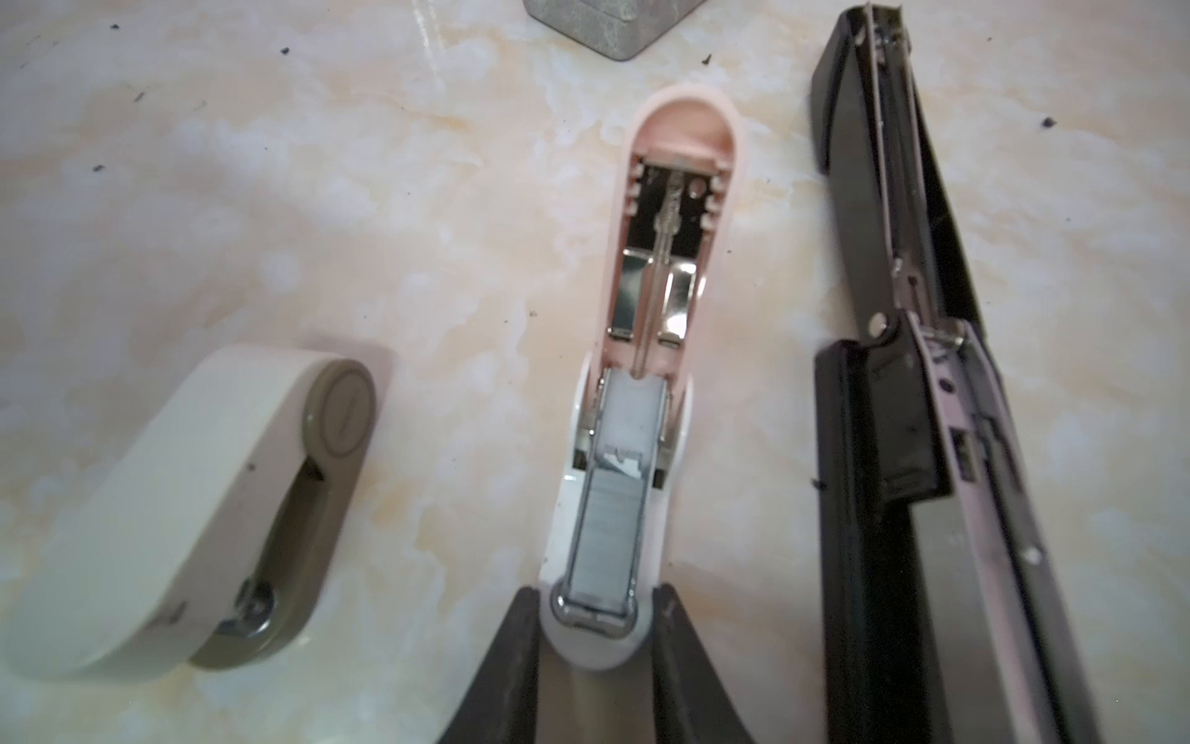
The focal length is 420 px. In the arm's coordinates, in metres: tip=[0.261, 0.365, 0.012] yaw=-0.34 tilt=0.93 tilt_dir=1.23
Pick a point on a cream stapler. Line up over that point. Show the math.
Cream stapler: pixel (183, 569)
Spot straight below the gripper: (586, 611)
Offset right in the image: about -0.066 m
Offset up in the image: about 0.007 m
Image right, in the arm's axes = (cos(yaw), sin(yaw)) = (cos(-0.34), sin(-0.34)) = (0.943, -0.333)
Image up, in the arm's axes = (-sin(yaw), cos(yaw)) = (0.333, 0.943)
Move = offset right * image right + offset up * image up = -0.066 * (0.943, -0.333) + 0.007 * (0.333, 0.943) = (-0.060, 0.029) m
New position = tip + move = (0.261, 0.365) + (-0.060, 0.029) = (0.201, 0.394) m
Length of the move = sqrt((-0.060)^2 + 0.029^2) = 0.067 m
Lined up already (within 0.02 m)? 0.067 >= 0.02, so no
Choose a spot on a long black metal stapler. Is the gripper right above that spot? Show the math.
Long black metal stapler: pixel (952, 657)
Spot straight below the gripper: (586, 611)
Offset right in the image: about 0.066 m
Offset up in the image: about -0.007 m
Image right, in the arm's axes = (cos(yaw), sin(yaw)) = (cos(-0.34), sin(-0.34)) = (0.943, -0.333)
Image up, in the arm's axes = (-sin(yaw), cos(yaw)) = (0.333, 0.943)
Move = offset right * image right + offset up * image up = 0.066 * (0.943, -0.333) + (-0.007) * (0.333, 0.943) = (0.060, -0.029) m
New position = tip + move = (0.261, 0.365) + (0.060, -0.029) = (0.321, 0.336) m
Length of the move = sqrt(0.060^2 + (-0.029)^2) = 0.067 m
Lined up (within 0.02 m)? 0.067 >= 0.02, so no
